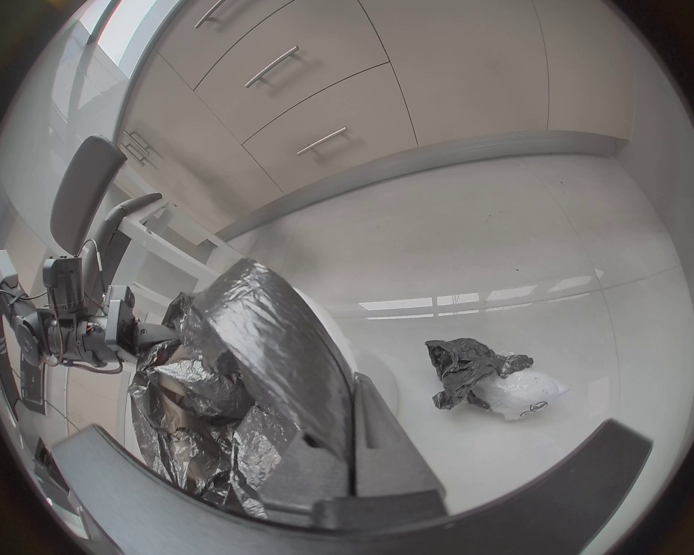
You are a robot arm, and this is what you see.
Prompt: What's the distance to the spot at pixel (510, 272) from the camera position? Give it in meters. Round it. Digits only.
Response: 0.28

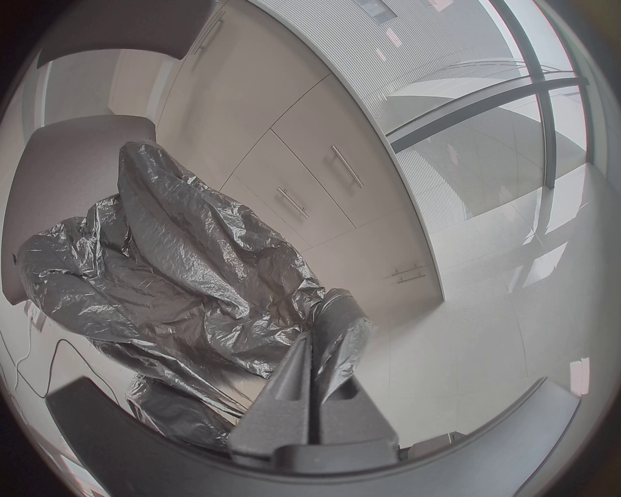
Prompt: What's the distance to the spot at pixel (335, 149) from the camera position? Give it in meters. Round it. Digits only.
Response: 0.41

